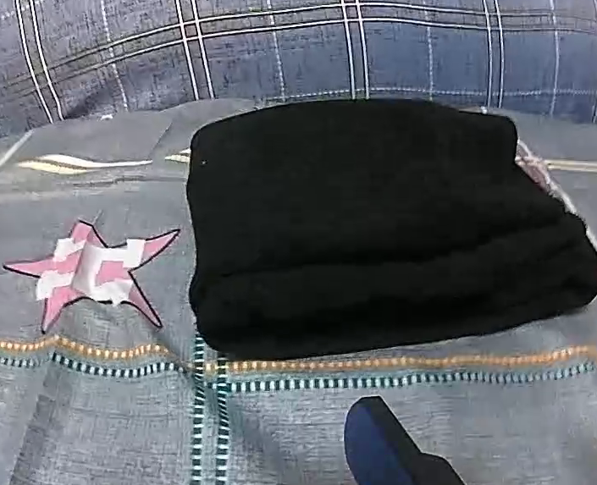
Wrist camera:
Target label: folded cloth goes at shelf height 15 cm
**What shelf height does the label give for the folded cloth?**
The label gives a shelf height of 15 cm.

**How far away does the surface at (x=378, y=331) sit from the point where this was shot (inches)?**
8.7 in

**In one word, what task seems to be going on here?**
Folding

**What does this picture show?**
A folded black cloth item lies on a grey patterned fabric next to a pink and white star-shaped piece.

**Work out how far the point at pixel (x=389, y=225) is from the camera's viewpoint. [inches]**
8.3 in

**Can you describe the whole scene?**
A dark, folded piece of fabric rests on a grey cloth decorated with orange and teal dashed stripes. To its left is a pink star shape with white patches, and a blue plaid fabric runs along the back. Part of a dark blue and black object, possibly the gripper, shows at the bottom edge.

